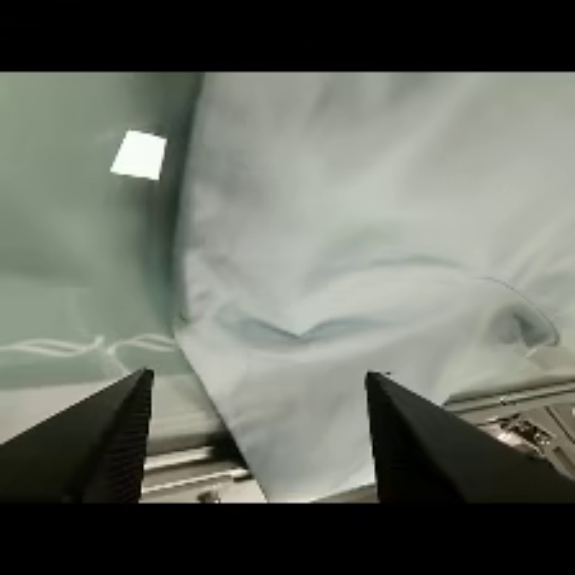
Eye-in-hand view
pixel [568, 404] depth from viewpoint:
513mm
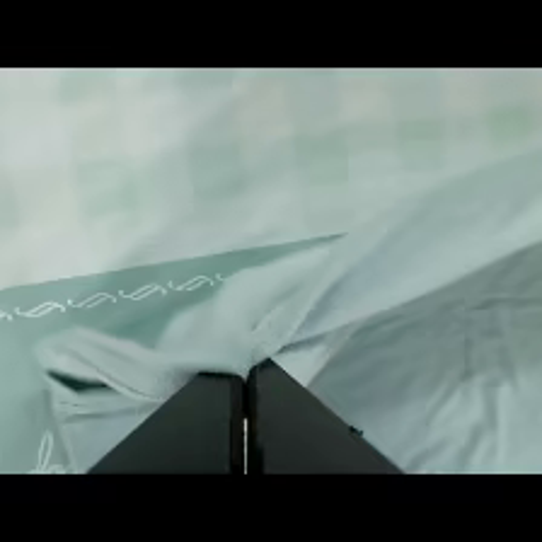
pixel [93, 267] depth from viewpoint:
397mm
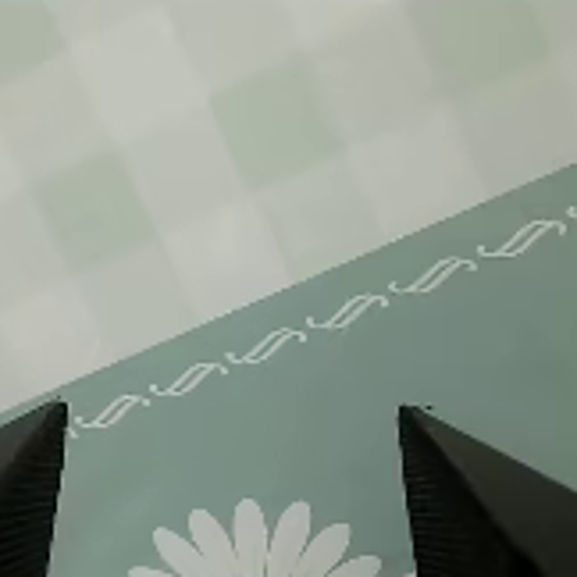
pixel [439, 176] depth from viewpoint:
321mm
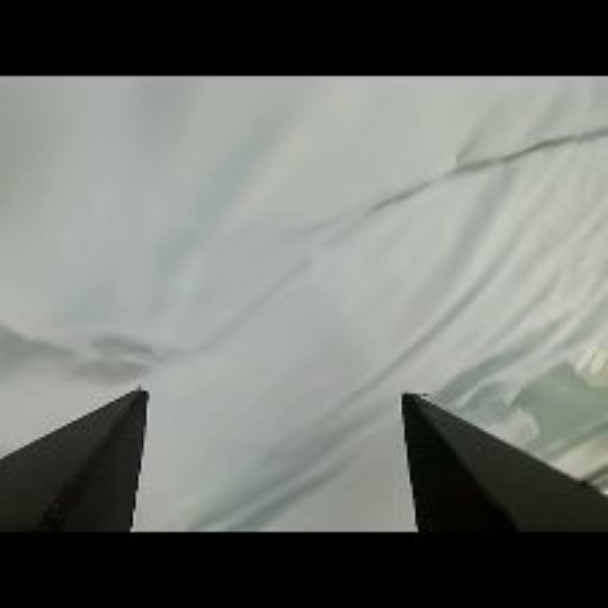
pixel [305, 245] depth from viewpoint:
287mm
